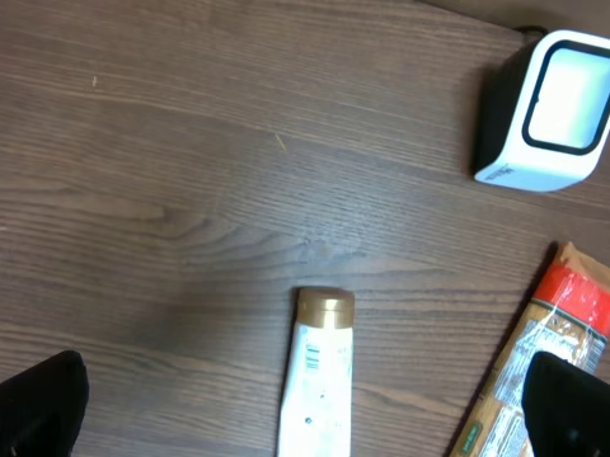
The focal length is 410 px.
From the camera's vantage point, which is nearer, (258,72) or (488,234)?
(258,72)

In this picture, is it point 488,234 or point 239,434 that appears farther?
point 488,234

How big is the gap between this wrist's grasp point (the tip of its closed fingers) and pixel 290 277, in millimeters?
284

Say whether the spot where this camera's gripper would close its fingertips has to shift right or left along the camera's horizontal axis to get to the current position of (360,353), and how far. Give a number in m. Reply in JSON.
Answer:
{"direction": "right", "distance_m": 0.054}

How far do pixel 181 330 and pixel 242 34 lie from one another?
27.7 centimetres

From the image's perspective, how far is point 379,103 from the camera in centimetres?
40.0

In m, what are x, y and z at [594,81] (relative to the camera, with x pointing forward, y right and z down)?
(0.340, 0.238, -0.121)

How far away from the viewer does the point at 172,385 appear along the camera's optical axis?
359 millimetres

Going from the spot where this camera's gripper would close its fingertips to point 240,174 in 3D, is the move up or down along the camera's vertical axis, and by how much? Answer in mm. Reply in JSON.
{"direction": "up", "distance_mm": 83}

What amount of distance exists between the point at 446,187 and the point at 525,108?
97 millimetres

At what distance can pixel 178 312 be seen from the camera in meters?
0.363

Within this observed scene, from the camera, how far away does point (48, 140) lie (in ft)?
1.163

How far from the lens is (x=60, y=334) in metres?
0.348

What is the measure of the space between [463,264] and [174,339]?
0.280 meters

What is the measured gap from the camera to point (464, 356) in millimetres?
400

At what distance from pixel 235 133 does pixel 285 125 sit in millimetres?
47

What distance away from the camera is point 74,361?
9.2 centimetres

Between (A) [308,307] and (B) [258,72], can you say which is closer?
(A) [308,307]

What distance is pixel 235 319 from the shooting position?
370 millimetres

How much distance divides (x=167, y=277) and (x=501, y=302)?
1.051 feet

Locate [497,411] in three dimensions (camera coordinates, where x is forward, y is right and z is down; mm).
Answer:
(373, 174, 166)

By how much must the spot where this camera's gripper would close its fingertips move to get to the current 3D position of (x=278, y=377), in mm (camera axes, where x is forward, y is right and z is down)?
(278, -21, 101)

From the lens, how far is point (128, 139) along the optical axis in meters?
0.364

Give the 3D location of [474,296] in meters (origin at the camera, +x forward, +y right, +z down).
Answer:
(0.404, 0.166, 0.066)

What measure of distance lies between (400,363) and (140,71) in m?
0.361
